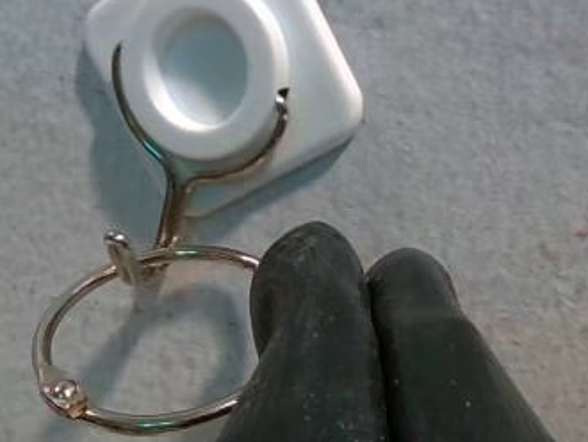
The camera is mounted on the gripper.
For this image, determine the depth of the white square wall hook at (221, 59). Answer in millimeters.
117 mm.
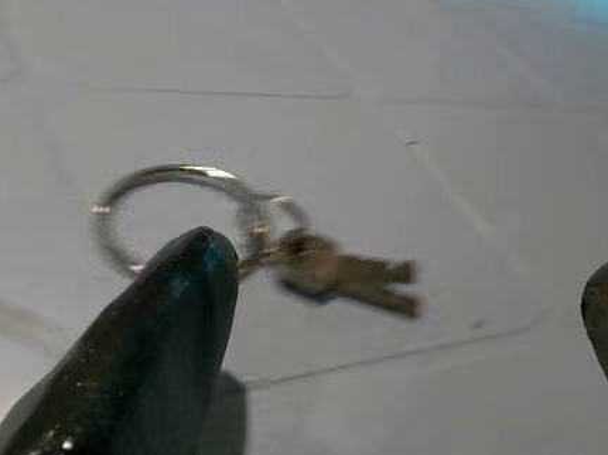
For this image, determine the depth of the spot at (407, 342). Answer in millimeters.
142 mm.
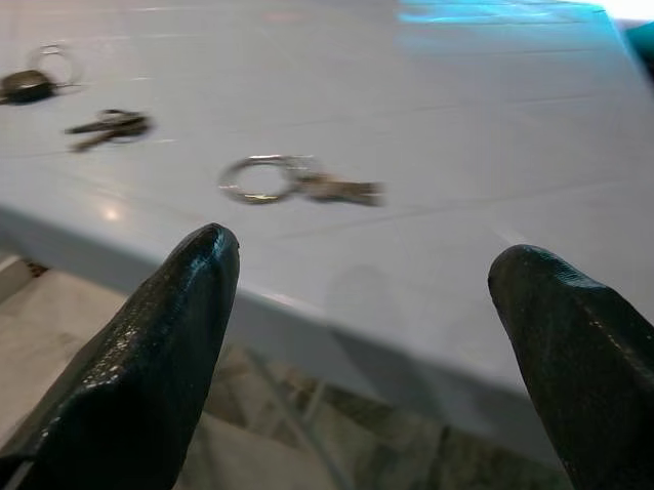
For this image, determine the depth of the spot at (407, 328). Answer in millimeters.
153 mm.
